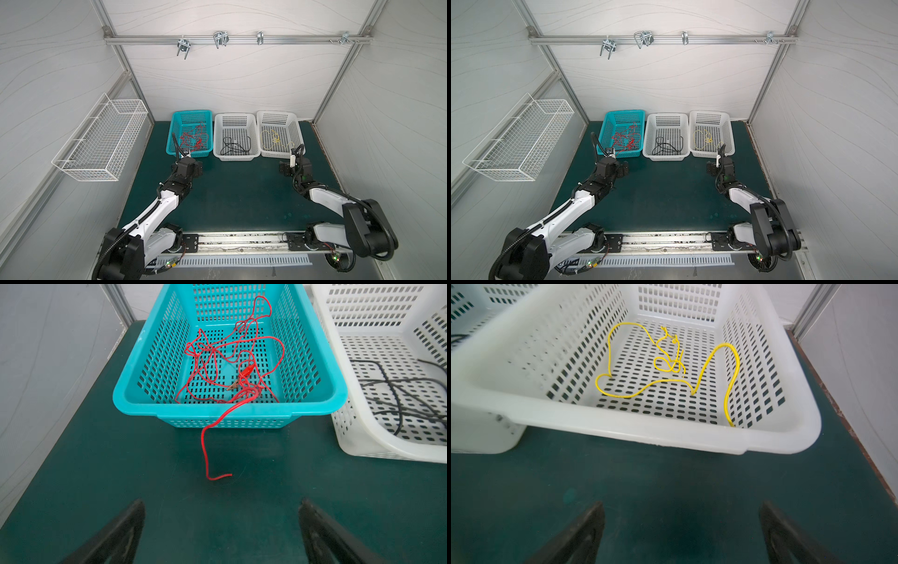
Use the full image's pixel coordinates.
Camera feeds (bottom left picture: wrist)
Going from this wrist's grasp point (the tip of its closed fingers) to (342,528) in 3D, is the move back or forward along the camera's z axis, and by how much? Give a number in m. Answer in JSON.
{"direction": "back", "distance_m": 0.025}

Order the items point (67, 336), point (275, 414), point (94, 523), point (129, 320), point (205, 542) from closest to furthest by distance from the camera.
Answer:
point (275, 414) < point (205, 542) < point (94, 523) < point (67, 336) < point (129, 320)

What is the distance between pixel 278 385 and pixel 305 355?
0.078m

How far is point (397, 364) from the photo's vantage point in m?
0.298

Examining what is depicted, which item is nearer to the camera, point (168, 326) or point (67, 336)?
point (168, 326)

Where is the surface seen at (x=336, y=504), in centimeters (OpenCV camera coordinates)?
(14.9, 10.4, 20.3)

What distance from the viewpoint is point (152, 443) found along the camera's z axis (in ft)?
0.878

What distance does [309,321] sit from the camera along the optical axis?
0.220m

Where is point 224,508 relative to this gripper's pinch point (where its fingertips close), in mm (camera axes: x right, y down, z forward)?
(6, 63, 118)

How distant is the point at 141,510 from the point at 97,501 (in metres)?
0.202

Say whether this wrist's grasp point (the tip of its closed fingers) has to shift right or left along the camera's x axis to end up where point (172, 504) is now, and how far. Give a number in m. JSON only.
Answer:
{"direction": "left", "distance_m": 0.067}

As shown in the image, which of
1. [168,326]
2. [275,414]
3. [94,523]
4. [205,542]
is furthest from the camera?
[168,326]

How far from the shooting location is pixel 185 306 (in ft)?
1.222

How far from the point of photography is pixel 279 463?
0.233 meters

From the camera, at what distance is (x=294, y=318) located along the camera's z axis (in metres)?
0.266

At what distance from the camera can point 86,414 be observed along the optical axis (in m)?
0.312

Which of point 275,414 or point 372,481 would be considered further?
point 372,481

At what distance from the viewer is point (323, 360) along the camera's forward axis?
184mm

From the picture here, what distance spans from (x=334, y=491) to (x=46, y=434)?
49.9cm

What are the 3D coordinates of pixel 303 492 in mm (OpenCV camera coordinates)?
(113, 93, 212)

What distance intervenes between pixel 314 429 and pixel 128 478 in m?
0.304

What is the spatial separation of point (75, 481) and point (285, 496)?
0.319m

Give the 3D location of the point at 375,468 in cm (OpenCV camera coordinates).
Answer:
(21.7, 6.5, 21.9)

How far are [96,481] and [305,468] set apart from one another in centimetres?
31.8

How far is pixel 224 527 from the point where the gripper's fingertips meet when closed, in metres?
0.134

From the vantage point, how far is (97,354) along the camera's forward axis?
1.303 feet
